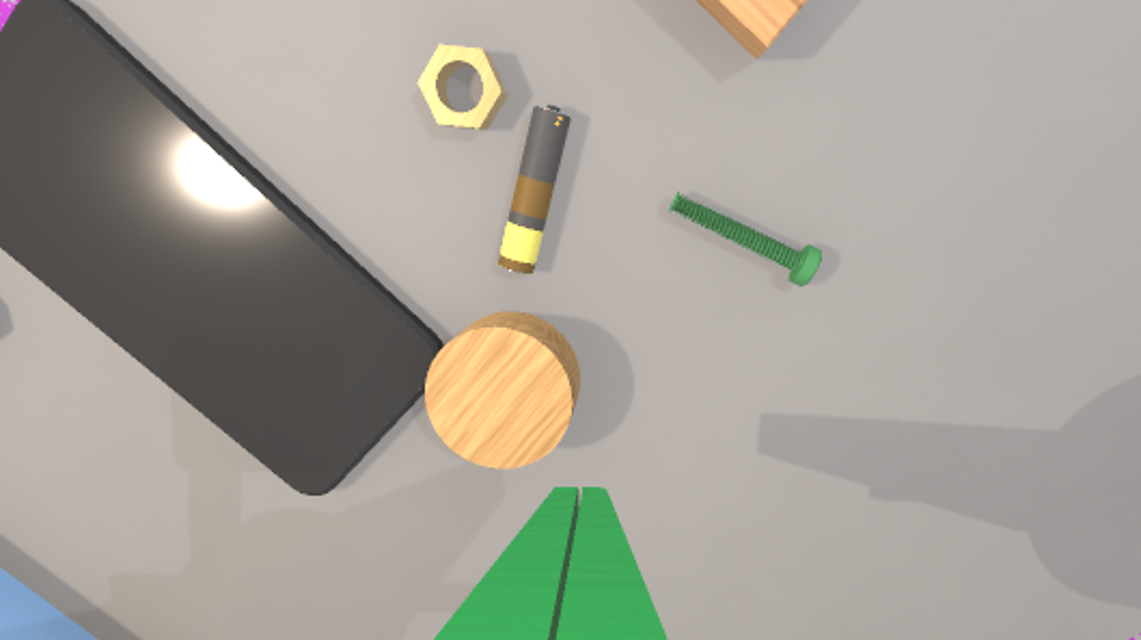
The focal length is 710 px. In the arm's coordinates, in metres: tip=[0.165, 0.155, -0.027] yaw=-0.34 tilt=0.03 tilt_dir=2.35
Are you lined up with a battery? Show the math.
Battery: pixel (533, 188)
Going straight down, the gripper lands at: (602, 409)
Gap right in the picture ≈ -0.019 m
Gap up in the picture ≈ 0.066 m
Picture right, in the arm's axes = (cos(yaw), sin(yaw)) = (cos(-0.34), sin(-0.34)) = (0.943, -0.333)
Picture up, in the arm's axes = (-sin(yaw), cos(yaw)) = (0.333, 0.943)
Move = gap right × picture right + gap up × picture up = -0.019 × (0.943, -0.333) + 0.066 × (0.333, 0.943) = (0.004, 0.069) m
New position = tip + move = (0.165, 0.155) + (0.004, 0.069) = (0.169, 0.224) m
Distance to move = √(0.004² + 0.069²) = 0.069 m
Lined up (within 0.02 m)? 0.069 ≥ 0.02, so no
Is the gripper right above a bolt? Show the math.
Bolt: pixel (753, 240)
Going straight down, the gripper lands at: (602, 409)
Gap right in the picture ≈ 0.042 m
Gap up in the picture ≈ 0.053 m
Picture right, in the arm's axes = (cos(yaw), sin(yaw)) = (cos(-0.34), sin(-0.34)) = (0.943, -0.333)
Picture up, in the arm's axes = (-sin(yaw), cos(yaw)) = (0.333, 0.943)
Move = gap right × picture right + gap up × picture up = 0.042 × (0.943, -0.333) + 0.053 × (0.333, 0.943) = (0.057, 0.036) m
New position = tip + move = (0.165, 0.155) + (0.057, 0.036) = (0.222, 0.191) m
Distance to move = √(0.057² + 0.036²) = 0.067 m
Lined up (within 0.02 m)? 0.067 ≥ 0.02, so no
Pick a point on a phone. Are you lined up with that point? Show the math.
Phone: pixel (177, 246)
Going straight down, the gripper lands at: (602, 409)
Gap right in the picture ≈ -0.123 m
Gap up in the picture ≈ 0.049 m
Picture right, in the arm's axes = (cos(yaw), sin(yaw)) = (cos(-0.34), sin(-0.34)) = (0.943, -0.333)
Picture up, in the arm's axes = (-sin(yaw), cos(yaw)) = (0.333, 0.943)
Move = gap right × picture right + gap up × picture up = -0.123 × (0.943, -0.333) + 0.049 × (0.333, 0.943) = (-0.100, 0.087) m
New position = tip + move = (0.165, 0.155) + (-0.100, 0.087) = (0.065, 0.242) m
Distance to move = √((-0.100)² + 0.087²) = 0.133 m
Lined up (within 0.02 m)? 0.133 ≥ 0.02, so no
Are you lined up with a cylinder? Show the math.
Cylinder: pixel (503, 391)
Going straight down, the gripper lands at: (602, 409)
Gap right in the picture ≈ -0.026 m
Gap up in the picture ≈ 0.012 m
Picture right, in the arm's axes = (cos(yaw), sin(yaw)) = (cos(-0.34), sin(-0.34)) = (0.943, -0.333)
Picture up, in the arm's axes = (-sin(yaw), cos(yaw)) = (0.333, 0.943)
Move = gap right × picture right + gap up × picture up = -0.026 × (0.943, -0.333) + 0.012 × (0.333, 0.943) = (-0.021, 0.020) m
New position = tip + move = (0.165, 0.155) + (-0.021, 0.020) = (0.144, 0.175) m
Distance to move = √((-0.021)² + 0.020²) = 0.029 m
Lined up (within 0.02 m)? 0.029 ≥ 0.02, so no
